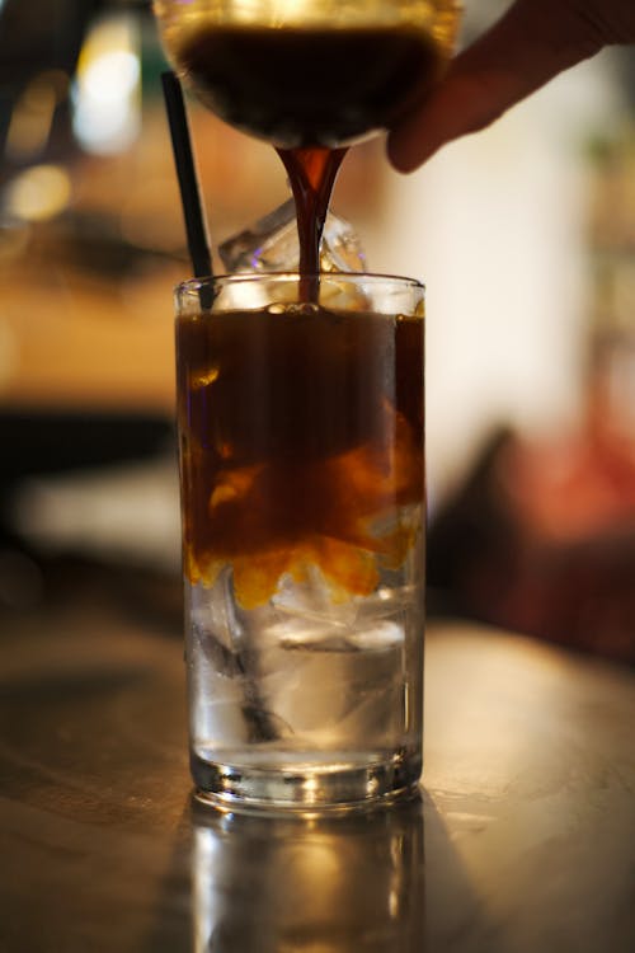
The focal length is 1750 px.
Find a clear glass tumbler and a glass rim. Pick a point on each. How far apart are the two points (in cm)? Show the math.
Clear glass tumbler: at (302, 536), depth ≈ 45.0 cm
Glass rim: at (291, 276), depth ≈ 44.6 cm
Gap across the image ≈ 6.7 cm
Depth gap = 45.0 - 44.6 = 0.4 cm
Total distance = √(gap across the image² + depth gap²) = √(6.7² + 0.4²) = 6.7 cm
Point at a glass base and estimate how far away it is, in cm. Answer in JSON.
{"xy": [305, 782], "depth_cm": 45.0}
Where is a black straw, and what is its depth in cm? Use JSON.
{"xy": [187, 175], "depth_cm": 50.1}
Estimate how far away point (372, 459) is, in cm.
45.4
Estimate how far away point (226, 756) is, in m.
0.46
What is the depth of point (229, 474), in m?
0.46
